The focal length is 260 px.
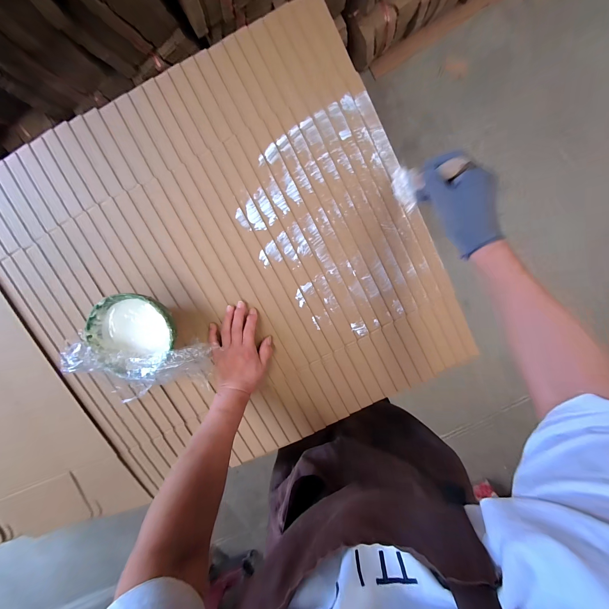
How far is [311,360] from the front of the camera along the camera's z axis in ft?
1.67

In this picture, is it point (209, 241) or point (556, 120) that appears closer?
point (209, 241)

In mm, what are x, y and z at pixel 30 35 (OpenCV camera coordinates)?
(-587, -577, 561)

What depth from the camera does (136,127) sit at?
1.429ft

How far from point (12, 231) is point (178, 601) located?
607 mm

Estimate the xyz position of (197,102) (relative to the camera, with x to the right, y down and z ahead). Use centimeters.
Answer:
(-17.7, -33.3, 43.2)

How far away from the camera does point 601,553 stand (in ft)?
0.52

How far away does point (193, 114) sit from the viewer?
0.43 meters

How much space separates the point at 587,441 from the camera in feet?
0.75

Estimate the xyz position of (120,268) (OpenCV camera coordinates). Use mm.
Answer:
(-330, -64, 468)

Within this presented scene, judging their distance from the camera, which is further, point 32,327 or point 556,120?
point 556,120

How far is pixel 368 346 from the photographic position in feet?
1.66

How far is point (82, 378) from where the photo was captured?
48.9cm

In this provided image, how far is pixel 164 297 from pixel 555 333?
0.56 m

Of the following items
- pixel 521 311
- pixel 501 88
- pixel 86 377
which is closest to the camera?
pixel 521 311

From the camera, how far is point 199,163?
0.44 meters

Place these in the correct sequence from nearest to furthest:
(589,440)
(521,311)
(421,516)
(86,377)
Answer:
(589,440) → (521,311) → (421,516) → (86,377)

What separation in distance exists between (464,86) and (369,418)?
1.31 meters

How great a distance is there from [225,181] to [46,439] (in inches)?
33.02

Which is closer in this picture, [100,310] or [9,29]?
[100,310]

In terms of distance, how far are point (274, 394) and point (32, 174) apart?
0.57 metres

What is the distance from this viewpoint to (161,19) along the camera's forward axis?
65.3 cm

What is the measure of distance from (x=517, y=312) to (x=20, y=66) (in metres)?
1.12
